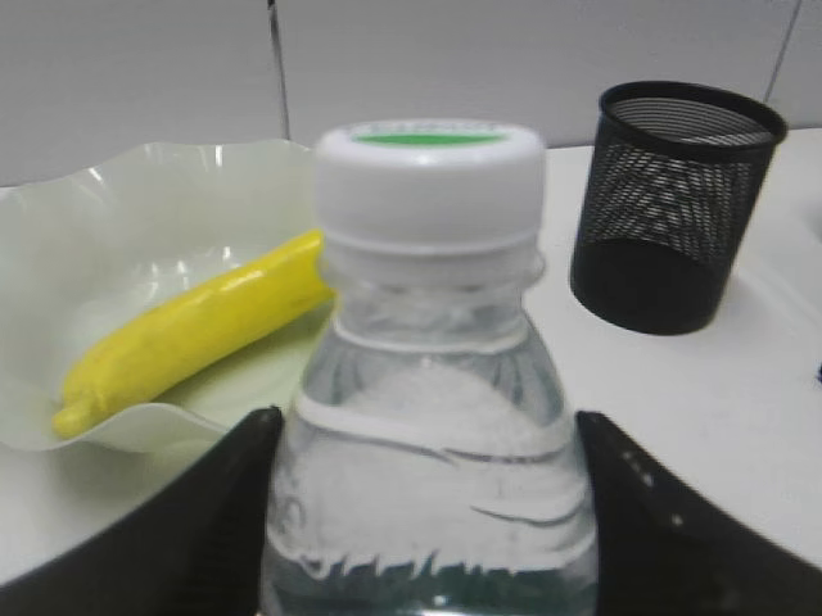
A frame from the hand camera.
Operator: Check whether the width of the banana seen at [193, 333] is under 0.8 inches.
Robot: No.
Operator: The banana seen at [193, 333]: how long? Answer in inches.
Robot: 4.5
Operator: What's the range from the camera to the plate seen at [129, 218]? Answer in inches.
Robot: 13.2
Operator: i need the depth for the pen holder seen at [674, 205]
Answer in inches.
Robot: 11.2
